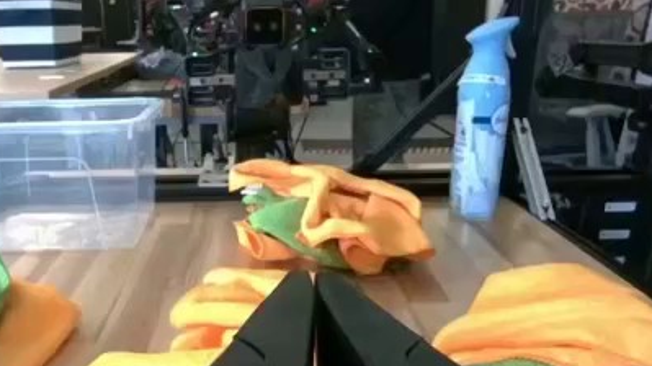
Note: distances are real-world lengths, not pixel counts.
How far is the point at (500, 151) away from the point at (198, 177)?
They're about 16.8 inches apart.

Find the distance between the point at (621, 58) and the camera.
Estimated at 31.2 inches.

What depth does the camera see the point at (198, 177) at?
About 31.3 inches from the camera.

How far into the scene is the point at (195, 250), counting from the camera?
Approximately 23.2 inches.

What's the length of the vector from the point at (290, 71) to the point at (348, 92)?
3.3 inches or so.

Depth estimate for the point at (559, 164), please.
Estimated at 33.7 inches.

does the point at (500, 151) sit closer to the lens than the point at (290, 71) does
No.

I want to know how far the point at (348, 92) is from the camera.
That's 24.6 inches.

